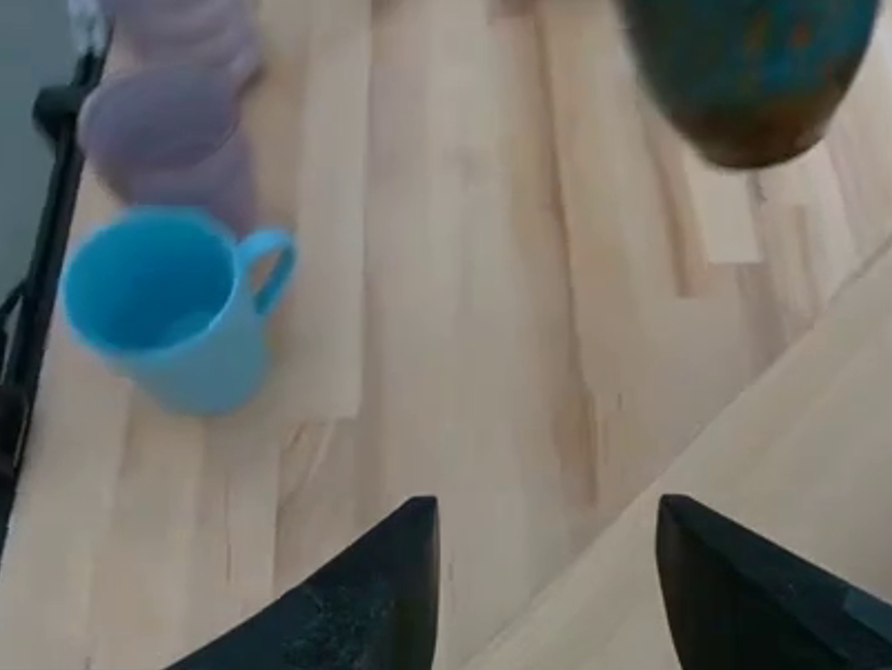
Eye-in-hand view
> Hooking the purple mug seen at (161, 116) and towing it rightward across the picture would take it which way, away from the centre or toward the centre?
toward the centre
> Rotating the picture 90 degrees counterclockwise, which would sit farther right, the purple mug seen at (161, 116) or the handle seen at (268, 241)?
the handle
